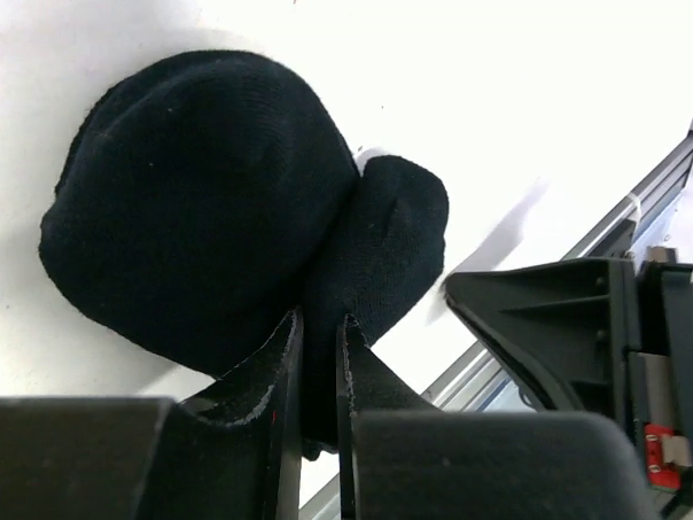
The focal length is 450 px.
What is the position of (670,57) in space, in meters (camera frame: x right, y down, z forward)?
(0.260, -0.162, 0.361)

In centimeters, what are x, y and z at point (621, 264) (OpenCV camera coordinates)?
(12.1, 0.2, 19.7)

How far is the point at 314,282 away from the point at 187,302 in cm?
3.9

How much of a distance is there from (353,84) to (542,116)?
147mm

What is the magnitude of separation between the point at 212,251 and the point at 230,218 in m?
0.011

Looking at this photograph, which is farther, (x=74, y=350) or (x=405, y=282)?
(x=405, y=282)

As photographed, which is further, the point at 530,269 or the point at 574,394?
the point at 530,269

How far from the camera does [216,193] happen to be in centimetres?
12.2

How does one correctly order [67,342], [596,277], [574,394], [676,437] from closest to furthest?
1. [67,342]
2. [676,437]
3. [574,394]
4. [596,277]

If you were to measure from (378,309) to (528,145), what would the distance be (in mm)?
162

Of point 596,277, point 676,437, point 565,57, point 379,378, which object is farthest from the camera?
point 565,57

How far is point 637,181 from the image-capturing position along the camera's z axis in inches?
16.96

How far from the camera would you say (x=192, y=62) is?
0.111 m

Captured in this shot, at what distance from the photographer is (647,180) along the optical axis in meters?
0.463

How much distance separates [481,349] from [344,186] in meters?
0.211

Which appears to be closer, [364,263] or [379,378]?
[379,378]

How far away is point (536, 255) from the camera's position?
324 millimetres

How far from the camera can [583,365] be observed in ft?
0.600

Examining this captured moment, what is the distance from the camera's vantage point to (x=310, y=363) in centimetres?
13.1

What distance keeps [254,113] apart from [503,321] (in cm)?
15.1

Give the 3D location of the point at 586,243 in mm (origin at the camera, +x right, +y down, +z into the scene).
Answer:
(211, -14, 393)

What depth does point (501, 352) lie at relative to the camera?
0.720ft

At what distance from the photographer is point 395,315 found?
6.10 inches
